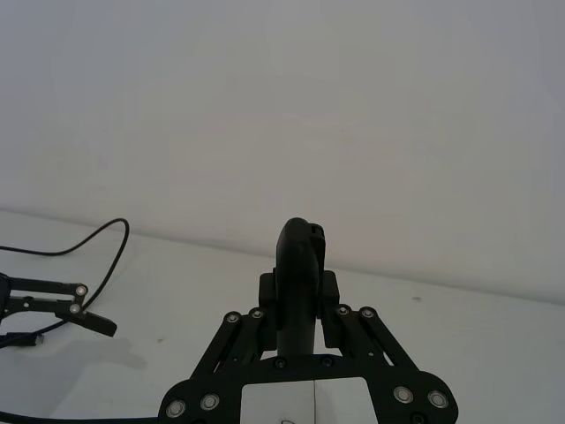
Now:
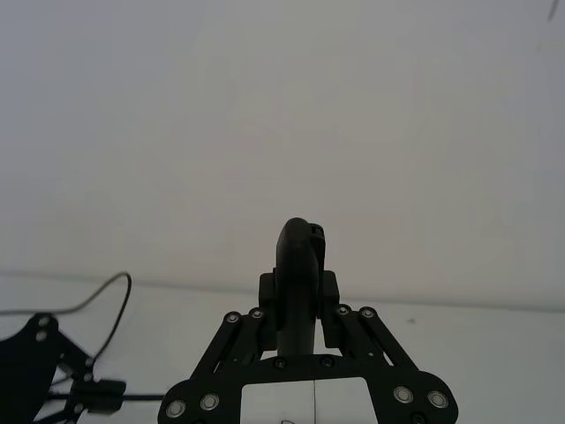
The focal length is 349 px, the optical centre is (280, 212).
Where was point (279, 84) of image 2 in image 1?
[312, 31]
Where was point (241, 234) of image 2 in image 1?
[249, 192]
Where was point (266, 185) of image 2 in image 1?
[282, 143]
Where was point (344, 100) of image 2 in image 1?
[381, 57]
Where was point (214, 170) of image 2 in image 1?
[228, 119]
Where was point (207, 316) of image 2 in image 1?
[206, 273]
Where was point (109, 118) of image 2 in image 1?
[118, 50]
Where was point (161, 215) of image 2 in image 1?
[165, 164]
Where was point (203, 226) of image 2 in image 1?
[209, 180]
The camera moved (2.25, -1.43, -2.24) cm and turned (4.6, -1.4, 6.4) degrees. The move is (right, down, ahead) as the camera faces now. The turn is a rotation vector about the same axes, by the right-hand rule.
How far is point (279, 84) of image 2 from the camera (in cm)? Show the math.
Match in image 1: (312, 31)
Lens distortion: small
Corrected for the turn = (312, 31) rotated by (-4.6, 1.4, -6.4) degrees = (301, 62)
Disparity in x = 301 - 279 = 22 px
Pixels from centre = 301 - 280 = 21 px
Depth = (focal length * move right - pixels from centre * move ahead) / disparity = (349 * 2.25 - 21 * (-2.24)) / 22 = (785.25 - (-47.04)) / 22 = 832.29 / 22 = 37.8 cm
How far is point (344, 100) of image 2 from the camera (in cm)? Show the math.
Match in image 1: (381, 57)
Lens distortion: small
Corrected for the turn = (381, 57) rotated by (-4.6, 1.4, -6.4) degrees = (371, 78)
Disparity in x = 371 - 344 = 27 px
Pixels from centre = 371 - 280 = 91 px
Depth = (focal length * move right - pixels from centre * move ahead) / disparity = (349 * 2.25 - 91 * (-2.24)) / 27 = (785.25 - (-203.84)) / 27 = 989.09 / 27 = 36.6 cm
